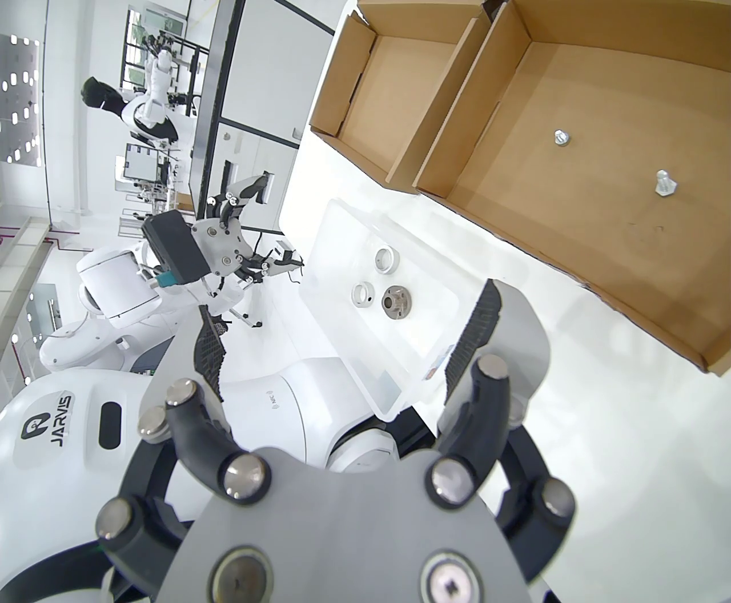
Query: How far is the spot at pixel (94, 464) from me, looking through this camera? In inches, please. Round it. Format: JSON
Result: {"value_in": 11}
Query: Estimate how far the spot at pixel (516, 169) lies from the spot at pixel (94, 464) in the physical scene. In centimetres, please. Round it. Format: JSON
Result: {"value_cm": 59}
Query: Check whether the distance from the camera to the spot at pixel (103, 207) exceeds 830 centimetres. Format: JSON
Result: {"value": false}
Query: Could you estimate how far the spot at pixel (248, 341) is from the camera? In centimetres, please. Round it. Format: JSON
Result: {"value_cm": 362}
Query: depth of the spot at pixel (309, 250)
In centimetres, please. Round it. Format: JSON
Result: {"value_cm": 71}
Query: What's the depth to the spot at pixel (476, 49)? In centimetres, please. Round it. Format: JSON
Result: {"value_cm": 30}
